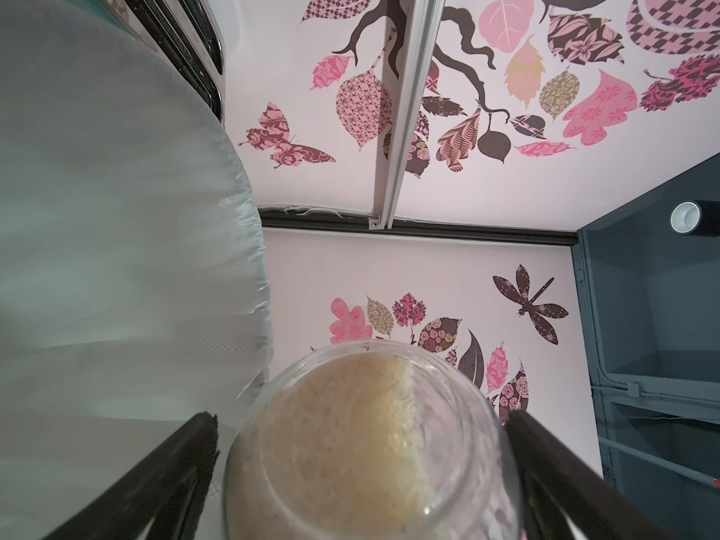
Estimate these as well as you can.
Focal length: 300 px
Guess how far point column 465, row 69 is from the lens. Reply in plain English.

In camera coordinates, point column 465, row 69 has a depth of 40 centimetres.

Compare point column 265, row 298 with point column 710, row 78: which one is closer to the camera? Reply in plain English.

Looking at point column 265, row 298 and point column 710, row 78, what sits nearer the lens is point column 265, row 298.

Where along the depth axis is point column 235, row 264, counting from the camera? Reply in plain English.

From the viewpoint of this photo, point column 235, row 264 is 23 centimetres away.

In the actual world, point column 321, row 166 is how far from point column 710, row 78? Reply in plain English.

A string stretched from point column 321, row 166 to point column 710, row 78 would measure 60 centimetres.

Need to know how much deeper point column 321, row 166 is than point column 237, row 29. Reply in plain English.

Along the optical axis, point column 321, row 166 is offset behind point column 237, row 29 by 28 centimetres.

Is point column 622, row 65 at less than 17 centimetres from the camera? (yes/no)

no

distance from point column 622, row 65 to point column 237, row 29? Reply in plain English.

Between point column 622, row 65 and point column 237, row 29, the distance is 49 centimetres.

